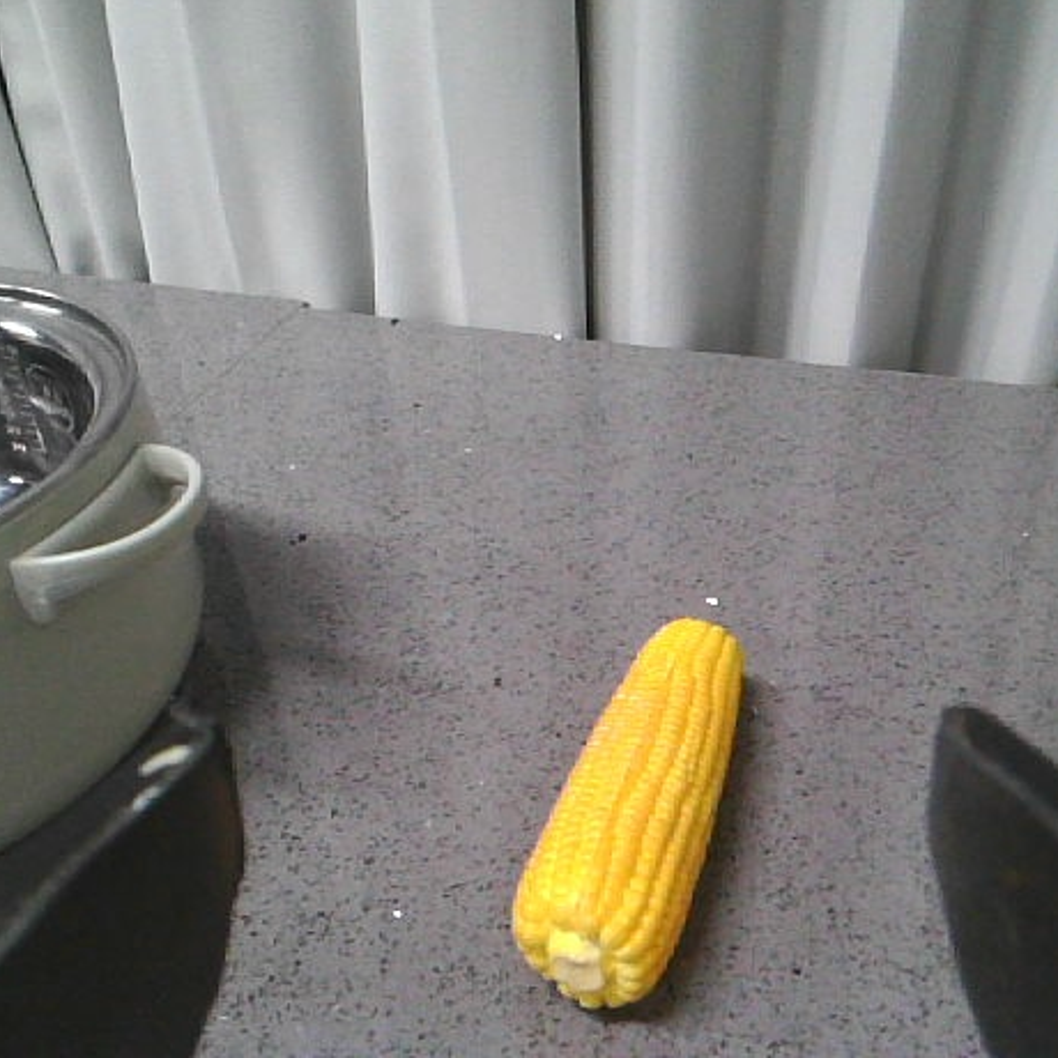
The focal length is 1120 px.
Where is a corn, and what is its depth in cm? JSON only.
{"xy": [612, 868], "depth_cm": 33.7}
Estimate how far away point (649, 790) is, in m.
0.362
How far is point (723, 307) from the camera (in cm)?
72.8
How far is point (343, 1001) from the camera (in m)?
0.354
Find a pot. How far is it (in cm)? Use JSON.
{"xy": [19, 569], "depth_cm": 34.1}
